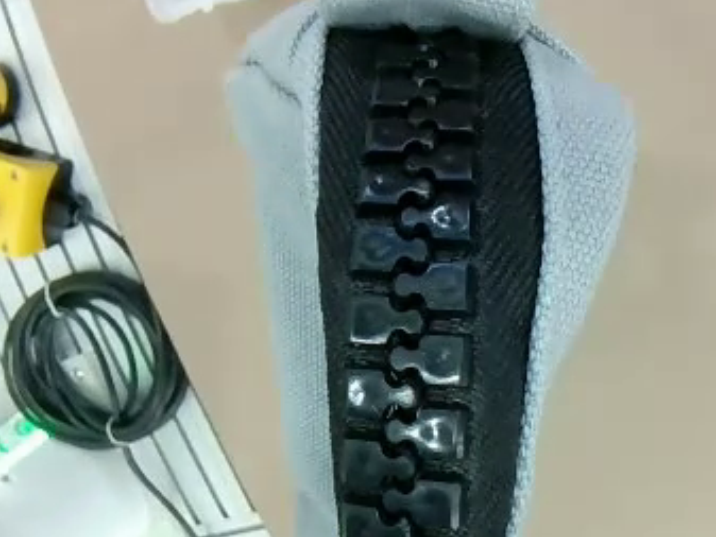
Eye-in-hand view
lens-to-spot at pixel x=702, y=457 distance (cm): 38.6
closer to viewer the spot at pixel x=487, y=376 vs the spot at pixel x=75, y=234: spot at pixel x=487, y=376
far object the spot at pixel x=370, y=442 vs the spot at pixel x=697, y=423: spot at pixel x=697, y=423
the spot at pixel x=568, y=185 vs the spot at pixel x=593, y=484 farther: spot at pixel x=593, y=484
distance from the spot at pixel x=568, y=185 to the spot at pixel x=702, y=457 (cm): 35.2
